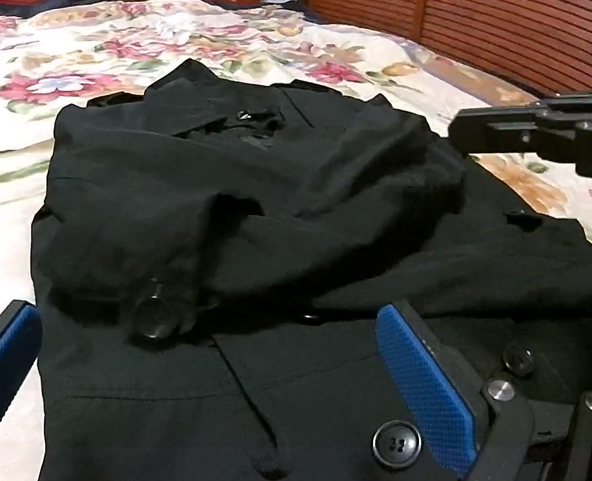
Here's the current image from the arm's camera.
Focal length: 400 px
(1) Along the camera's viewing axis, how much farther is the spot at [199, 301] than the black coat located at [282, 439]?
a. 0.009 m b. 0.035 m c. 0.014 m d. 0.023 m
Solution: b.
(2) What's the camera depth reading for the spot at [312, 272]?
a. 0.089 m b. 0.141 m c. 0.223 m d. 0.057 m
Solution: c.
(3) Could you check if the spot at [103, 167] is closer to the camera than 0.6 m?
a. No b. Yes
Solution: b.
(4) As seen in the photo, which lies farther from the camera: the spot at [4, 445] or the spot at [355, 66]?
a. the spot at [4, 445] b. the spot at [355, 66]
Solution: b.
